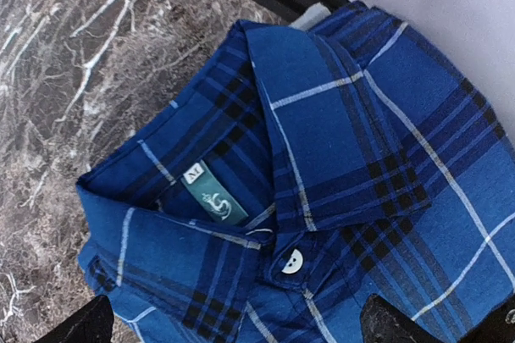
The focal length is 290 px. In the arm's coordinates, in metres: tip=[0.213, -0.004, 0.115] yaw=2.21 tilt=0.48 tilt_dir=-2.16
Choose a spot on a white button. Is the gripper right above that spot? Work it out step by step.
White button: at (293, 265)
Where the gripper would land: (251, 277)
Offset right in the image ≈ 0.020 m
Offset up in the image ≈ 0.005 m
Image right, in the arm's axes = (cos(yaw), sin(yaw)) = (cos(2.21), sin(2.21)) = (-0.597, 0.803)
Image up, in the arm's axes = (-sin(yaw), cos(yaw)) = (-0.803, -0.597)
Move = offset right · image right + offset up · image up = 0.020 · (-0.597, 0.803) + 0.005 · (-0.803, -0.597) = (-0.016, 0.013) m
Goal = tip + move = (0.213, -0.004) + (-0.016, 0.013) = (0.197, 0.009) m
Length of the move = √((-0.016)² + 0.013²) = 0.021 m
Lined up (within 0.02 m)? 0.021 ≥ 0.02, so no
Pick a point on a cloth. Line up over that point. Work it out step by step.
Cloth: at (363, 158)
Where the gripper would land: (251, 277)
Offset right in the image ≈ 0.053 m
Offset up in the image ≈ 0.056 m
Image right, in the arm's axes = (cos(yaw), sin(yaw)) = (cos(2.21), sin(2.21)) = (-0.597, 0.803)
Image up, in the arm's axes = (-sin(yaw), cos(yaw)) = (-0.803, -0.597)
Move = offset right · image right + offset up · image up = 0.053 · (-0.597, 0.803) + 0.056 · (-0.803, -0.597) = (-0.077, 0.009) m
Goal = tip + move = (0.213, -0.004) + (-0.077, 0.009) = (0.136, 0.005) m
Length of the move = √((-0.077)² + 0.009²) = 0.078 m
Lined up before the move (within 0.02 m)? 0.078 ≥ 0.02, so no
